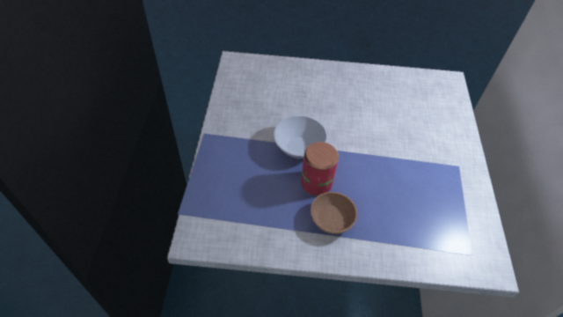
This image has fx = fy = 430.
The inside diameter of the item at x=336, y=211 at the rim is 9.3 cm.
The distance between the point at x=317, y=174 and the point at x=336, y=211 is 10.1 cm.
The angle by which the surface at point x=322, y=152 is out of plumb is 90°.
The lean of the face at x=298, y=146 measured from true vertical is 90°.
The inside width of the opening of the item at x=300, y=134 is 12.1 cm.
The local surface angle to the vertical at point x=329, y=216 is 90°.
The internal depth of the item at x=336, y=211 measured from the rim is 2.5 cm.
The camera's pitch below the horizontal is 52°.
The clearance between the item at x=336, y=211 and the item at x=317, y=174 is 1.2 cm.
